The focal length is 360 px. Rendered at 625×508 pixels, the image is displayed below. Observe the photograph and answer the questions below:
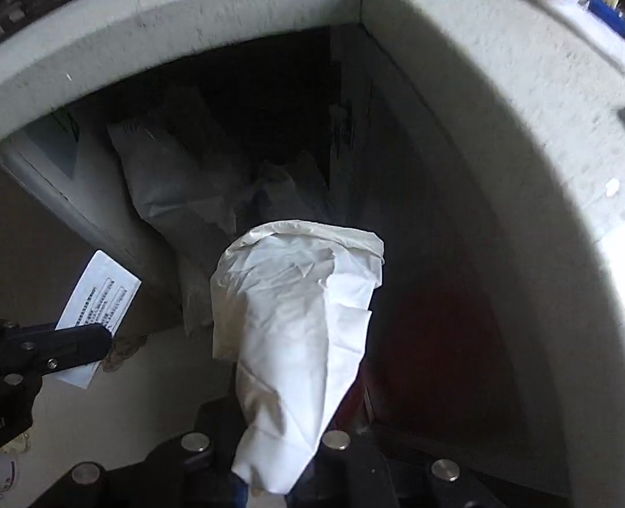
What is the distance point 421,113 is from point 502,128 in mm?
81

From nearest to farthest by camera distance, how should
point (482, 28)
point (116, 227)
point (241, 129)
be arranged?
point (482, 28) → point (116, 227) → point (241, 129)

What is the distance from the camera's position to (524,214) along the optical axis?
127 mm

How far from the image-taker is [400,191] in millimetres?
291

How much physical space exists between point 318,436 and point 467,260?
164 mm

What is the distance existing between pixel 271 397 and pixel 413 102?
196 millimetres

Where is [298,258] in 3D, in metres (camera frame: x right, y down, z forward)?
(-0.004, 0.001, 0.111)

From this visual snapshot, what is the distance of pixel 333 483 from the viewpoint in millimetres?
68

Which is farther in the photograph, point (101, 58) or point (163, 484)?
point (101, 58)

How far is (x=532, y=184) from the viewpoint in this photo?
118 mm

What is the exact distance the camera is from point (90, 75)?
16.7 centimetres

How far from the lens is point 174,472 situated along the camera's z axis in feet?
0.201

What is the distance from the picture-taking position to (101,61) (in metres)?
0.162

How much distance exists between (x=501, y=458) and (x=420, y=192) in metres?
0.202

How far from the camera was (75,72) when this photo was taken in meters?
0.161

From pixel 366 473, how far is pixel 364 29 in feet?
0.848

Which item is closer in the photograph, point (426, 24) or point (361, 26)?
point (426, 24)

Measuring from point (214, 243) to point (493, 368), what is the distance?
51.5 centimetres

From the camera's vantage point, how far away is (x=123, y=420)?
30.28 inches

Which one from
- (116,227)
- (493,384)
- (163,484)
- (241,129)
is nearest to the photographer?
(163,484)

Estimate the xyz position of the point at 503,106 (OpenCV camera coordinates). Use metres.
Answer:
(0.082, -0.062, 0.122)

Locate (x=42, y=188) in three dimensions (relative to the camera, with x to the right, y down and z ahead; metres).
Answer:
(-0.280, -0.076, 0.284)

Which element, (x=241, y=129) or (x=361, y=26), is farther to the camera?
(x=241, y=129)
